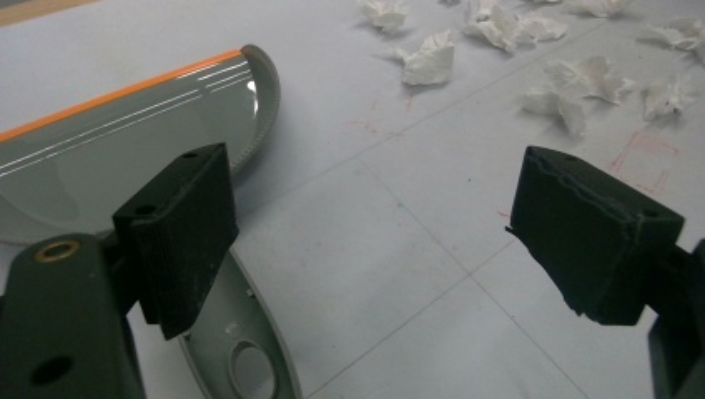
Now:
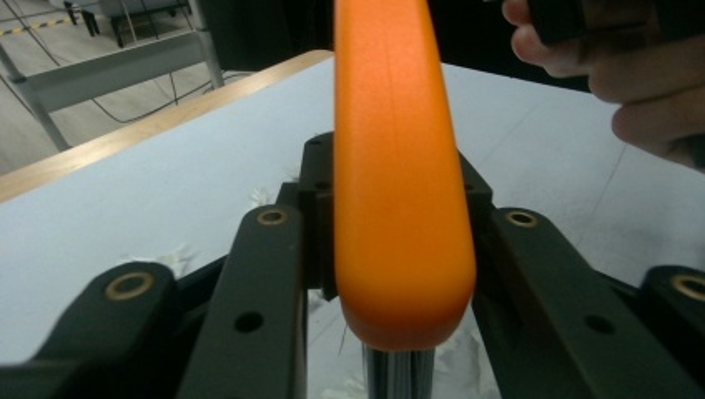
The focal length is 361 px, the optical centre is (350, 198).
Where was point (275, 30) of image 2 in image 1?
out of view
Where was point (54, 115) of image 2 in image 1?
out of view
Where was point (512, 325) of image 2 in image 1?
on the gripper
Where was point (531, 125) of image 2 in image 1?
out of view
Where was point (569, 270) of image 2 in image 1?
on the gripper
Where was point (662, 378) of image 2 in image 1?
on the gripper
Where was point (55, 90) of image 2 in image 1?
out of view
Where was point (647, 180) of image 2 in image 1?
out of view
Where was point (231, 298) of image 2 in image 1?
on the gripper
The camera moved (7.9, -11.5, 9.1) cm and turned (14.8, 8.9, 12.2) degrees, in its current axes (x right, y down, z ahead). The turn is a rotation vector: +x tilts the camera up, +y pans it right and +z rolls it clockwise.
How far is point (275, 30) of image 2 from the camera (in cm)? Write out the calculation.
Match in image 1: out of view, so can't triangulate
Depth by eye ≈ 148.2 cm
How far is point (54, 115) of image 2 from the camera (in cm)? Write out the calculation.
Match in image 1: out of view, so can't triangulate
Depth by eye ≈ 190.6 cm
